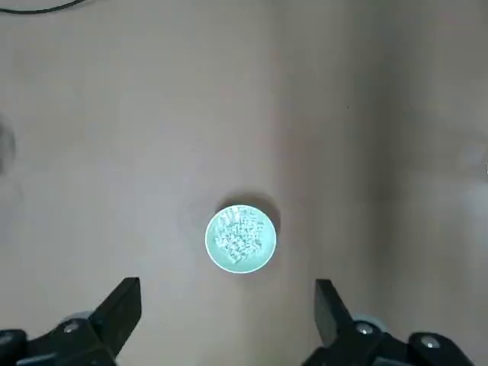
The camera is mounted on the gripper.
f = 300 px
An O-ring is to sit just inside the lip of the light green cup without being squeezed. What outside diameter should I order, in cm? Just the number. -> 12.8
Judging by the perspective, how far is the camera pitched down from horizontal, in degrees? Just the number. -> 83
